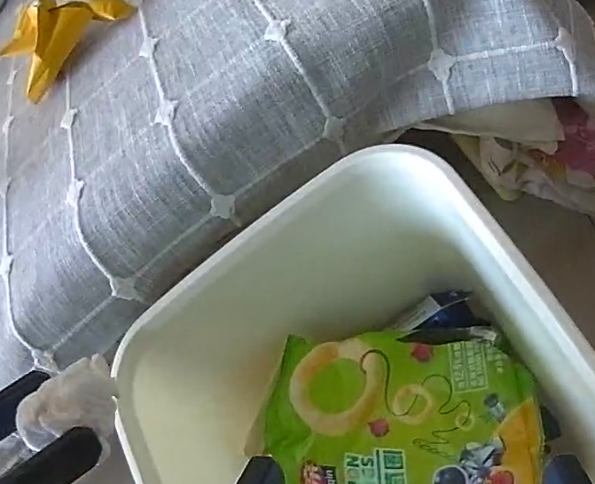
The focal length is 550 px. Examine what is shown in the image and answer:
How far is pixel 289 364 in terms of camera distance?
35.9cm

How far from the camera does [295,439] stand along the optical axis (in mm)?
337

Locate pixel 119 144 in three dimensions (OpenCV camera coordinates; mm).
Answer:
(-101, -56, 293)

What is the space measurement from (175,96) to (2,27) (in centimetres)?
39.6

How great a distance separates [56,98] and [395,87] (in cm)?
24.2

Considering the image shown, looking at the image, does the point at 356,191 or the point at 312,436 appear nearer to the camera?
the point at 356,191

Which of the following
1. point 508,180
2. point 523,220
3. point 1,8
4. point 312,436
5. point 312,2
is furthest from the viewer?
point 1,8

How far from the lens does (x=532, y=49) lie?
10.00 inches

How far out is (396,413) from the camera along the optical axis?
33.6cm

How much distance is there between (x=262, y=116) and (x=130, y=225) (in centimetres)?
8.5

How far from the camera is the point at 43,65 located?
13.66 inches

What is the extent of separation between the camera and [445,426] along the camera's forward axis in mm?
328

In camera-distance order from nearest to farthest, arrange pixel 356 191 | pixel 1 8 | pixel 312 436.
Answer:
pixel 356 191
pixel 312 436
pixel 1 8

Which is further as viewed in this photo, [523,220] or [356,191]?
[523,220]

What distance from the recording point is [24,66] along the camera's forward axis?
0.427 meters

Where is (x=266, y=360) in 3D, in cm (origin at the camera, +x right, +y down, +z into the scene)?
(-2.2, 7.9, 36.7)

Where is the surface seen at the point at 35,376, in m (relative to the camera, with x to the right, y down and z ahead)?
(-0.111, 0.049, 0.203)

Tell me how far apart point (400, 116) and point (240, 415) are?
0.221m

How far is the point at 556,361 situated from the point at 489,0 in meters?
0.184

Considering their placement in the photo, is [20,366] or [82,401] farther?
[20,366]

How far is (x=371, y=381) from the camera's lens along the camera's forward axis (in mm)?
348

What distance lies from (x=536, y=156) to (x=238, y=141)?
21.9 centimetres

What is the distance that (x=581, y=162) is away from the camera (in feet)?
1.206
